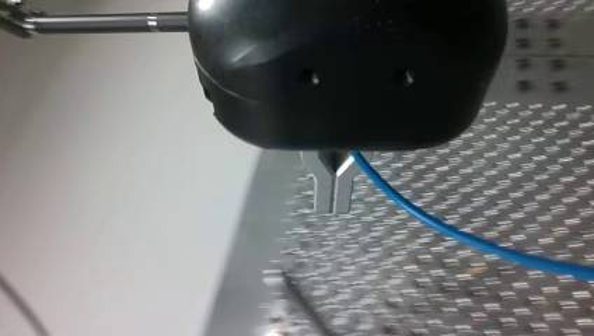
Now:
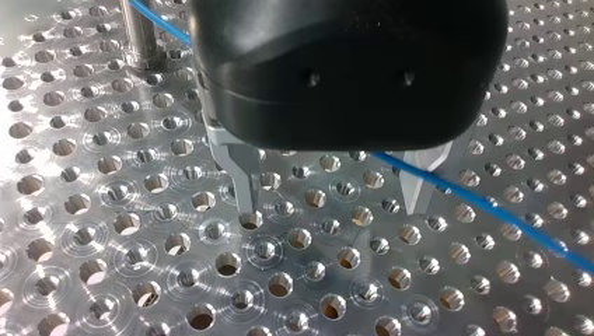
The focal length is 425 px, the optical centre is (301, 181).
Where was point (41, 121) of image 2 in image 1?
out of view
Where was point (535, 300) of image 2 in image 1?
out of view
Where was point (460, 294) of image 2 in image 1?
out of view
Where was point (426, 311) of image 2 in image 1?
out of view
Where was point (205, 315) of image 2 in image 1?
out of view
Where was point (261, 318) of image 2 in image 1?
out of view
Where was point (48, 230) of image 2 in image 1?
out of view
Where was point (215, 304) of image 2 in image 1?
out of view
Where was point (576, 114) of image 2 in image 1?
out of view
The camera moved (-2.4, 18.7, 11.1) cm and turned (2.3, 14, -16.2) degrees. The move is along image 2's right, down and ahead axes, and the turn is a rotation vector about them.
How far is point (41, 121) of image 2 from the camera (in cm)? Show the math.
In image 1: out of view, so can't triangulate
Depth ≈ 17.7 cm
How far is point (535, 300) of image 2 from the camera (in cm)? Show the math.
In image 1: out of view, so can't triangulate
Depth ≈ 16.2 cm
